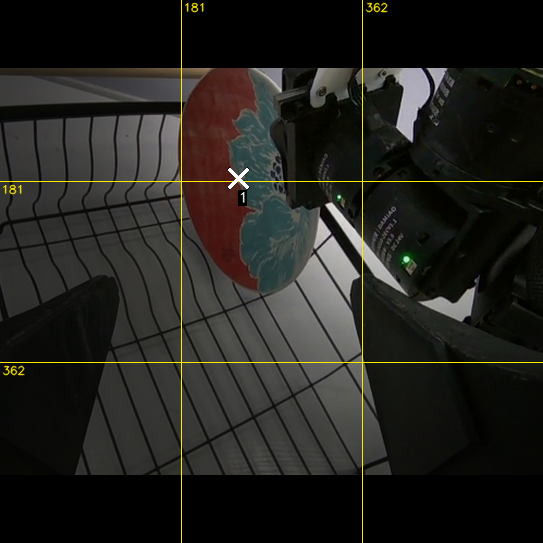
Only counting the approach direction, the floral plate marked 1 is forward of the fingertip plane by 21.0cm.
